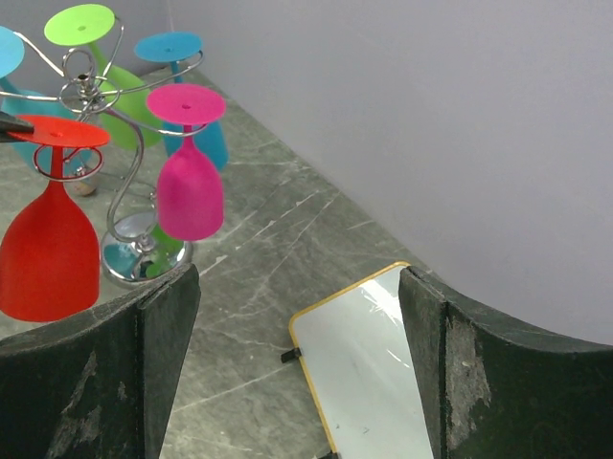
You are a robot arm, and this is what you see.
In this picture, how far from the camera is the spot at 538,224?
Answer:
~51.1 cm.
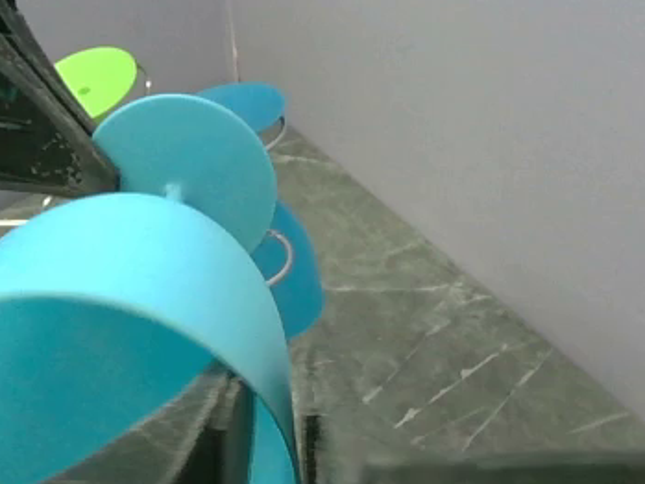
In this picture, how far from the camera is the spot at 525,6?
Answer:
~57.1 cm.
